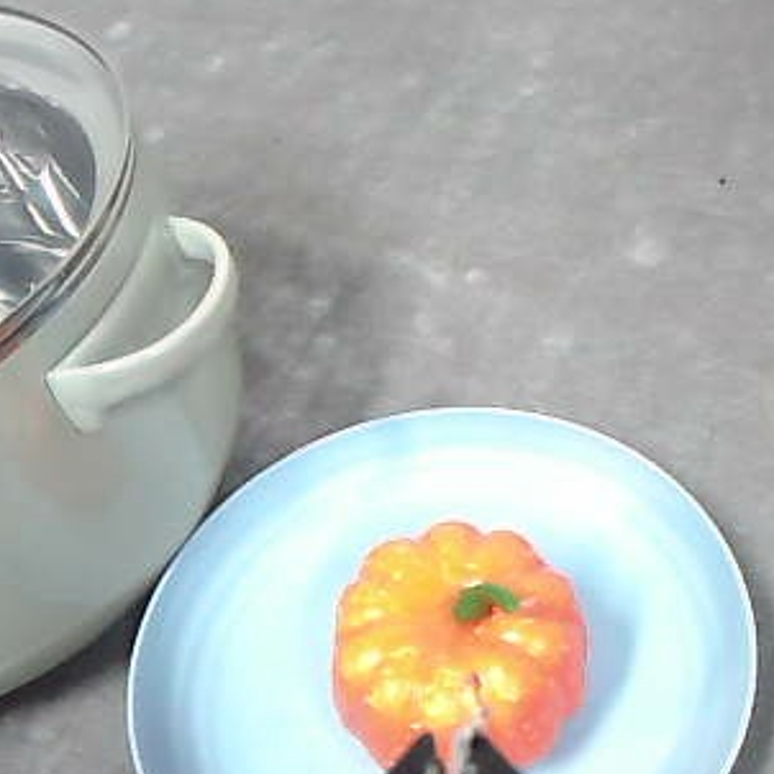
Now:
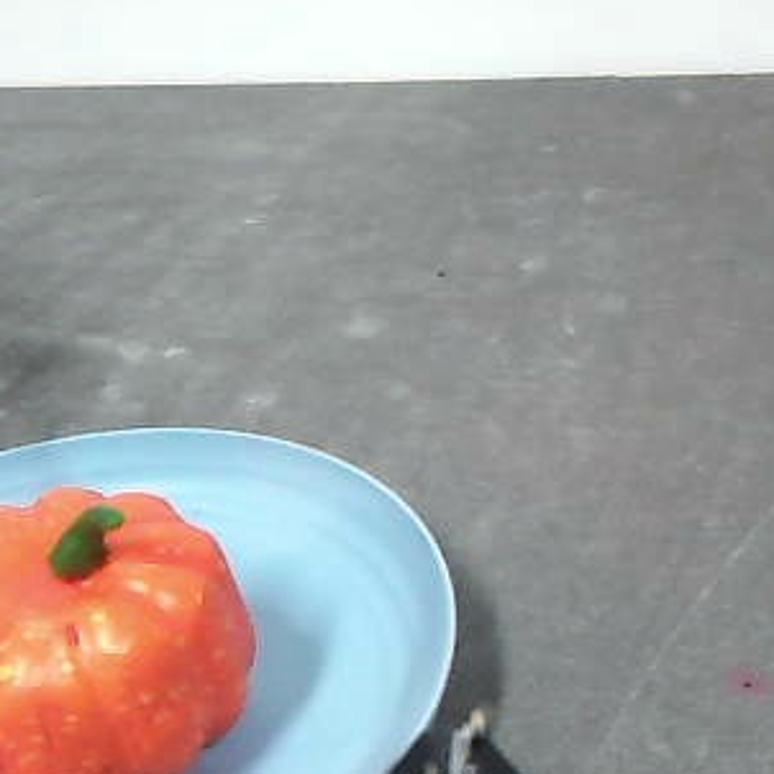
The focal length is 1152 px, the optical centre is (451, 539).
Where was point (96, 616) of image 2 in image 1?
[493, 669]
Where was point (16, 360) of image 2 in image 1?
[334, 275]
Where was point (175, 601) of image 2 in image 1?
[544, 647]
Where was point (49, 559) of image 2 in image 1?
[453, 612]
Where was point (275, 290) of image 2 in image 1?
[560, 195]
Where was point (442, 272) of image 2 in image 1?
[723, 180]
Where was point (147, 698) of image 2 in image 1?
[527, 725]
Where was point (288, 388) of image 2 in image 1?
[582, 328]
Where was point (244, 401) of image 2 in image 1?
[542, 341]
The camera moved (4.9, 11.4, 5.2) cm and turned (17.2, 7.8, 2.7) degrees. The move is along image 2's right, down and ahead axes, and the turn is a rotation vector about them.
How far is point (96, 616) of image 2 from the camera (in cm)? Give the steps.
In image 1: (493, 669)
Lens distortion: small
Corrected for the turn = (493, 669) rotated by (-17.2, -7.8, -2.7) degrees = (347, 1047)
Shift in y = 1047 - 616 = 431 px
Pixels from centre = 1047 - 539 = 508 px
Depth = (focal length * move down - pixels from centre * move ahead) / shift = (1152 * 11.4 - 508 * 5.2) / 431 = (13132.8 - 2641.6) / 431 = 10491.2 / 431 = 24.3 cm
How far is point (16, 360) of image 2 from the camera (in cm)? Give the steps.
In image 1: (334, 275)
Lens distortion: small
Corrected for the turn = (334, 275) rotated by (-17.2, -7.8, -2.7) degrees = (171, 633)
Shift in y = 633 - 360 = 273 px
Pixels from centre = 633 - 539 = 94 px
Depth = (focal length * move down - pixels from centre * move ahead) / shift = (1152 * 11.4 - 94 * 5.2) / 273 = (13132.8 - 488.8) / 273 = 12644 / 273 = 46.3 cm
